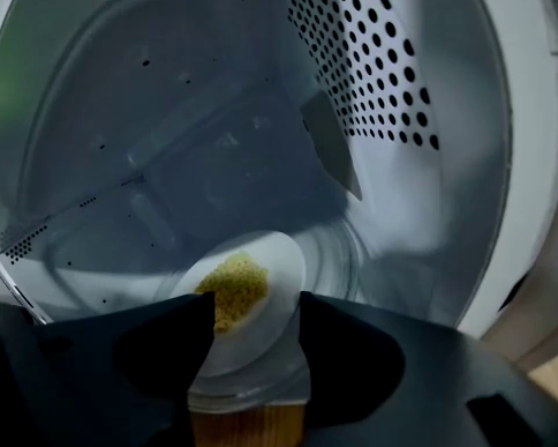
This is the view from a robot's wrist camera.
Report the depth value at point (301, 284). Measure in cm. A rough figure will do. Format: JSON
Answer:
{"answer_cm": 12}
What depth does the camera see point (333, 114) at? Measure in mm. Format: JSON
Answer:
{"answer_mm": 78}
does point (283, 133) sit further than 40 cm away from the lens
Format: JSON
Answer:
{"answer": false}
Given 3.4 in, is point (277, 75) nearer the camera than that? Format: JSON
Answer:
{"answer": false}
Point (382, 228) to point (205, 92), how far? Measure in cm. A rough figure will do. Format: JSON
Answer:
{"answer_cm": 21}
